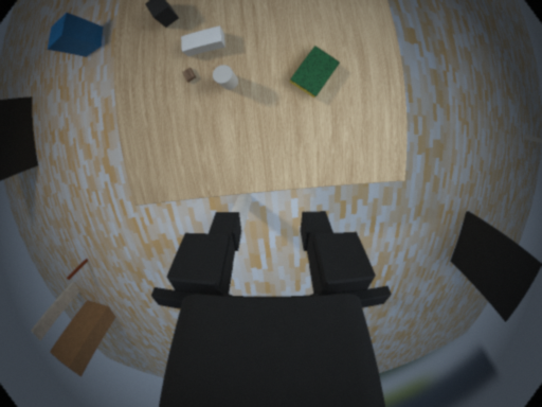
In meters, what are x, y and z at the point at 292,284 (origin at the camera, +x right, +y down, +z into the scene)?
(0.176, 0.655, 1.539)

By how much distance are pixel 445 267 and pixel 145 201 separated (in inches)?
101.94

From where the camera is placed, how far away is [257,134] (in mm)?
416

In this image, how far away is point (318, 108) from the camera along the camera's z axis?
39.4 centimetres

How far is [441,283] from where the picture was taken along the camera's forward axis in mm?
1646

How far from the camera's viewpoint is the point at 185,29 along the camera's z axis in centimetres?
31.6

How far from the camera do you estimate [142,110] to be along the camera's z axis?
38.6 cm

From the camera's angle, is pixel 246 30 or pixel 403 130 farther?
pixel 403 130

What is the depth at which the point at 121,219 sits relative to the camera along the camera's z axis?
133.9cm

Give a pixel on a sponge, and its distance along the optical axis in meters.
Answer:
(314,71), 0.341 meters

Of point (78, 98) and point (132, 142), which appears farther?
point (78, 98)

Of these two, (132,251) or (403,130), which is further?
(132,251)

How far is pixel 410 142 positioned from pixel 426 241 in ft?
2.999

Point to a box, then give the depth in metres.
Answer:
(162, 12), 0.248 metres

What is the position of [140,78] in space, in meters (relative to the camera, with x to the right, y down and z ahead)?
(-0.320, -0.305, 0.356)

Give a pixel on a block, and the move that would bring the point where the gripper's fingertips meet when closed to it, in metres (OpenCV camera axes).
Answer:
(188, 74), offset (-0.178, -0.291, 0.220)

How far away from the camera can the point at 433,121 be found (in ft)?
3.434

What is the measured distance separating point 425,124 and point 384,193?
1.979 feet

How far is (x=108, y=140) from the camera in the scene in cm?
110.4

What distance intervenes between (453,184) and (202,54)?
1.922 metres

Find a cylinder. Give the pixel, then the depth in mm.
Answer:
(226,77), 309 mm
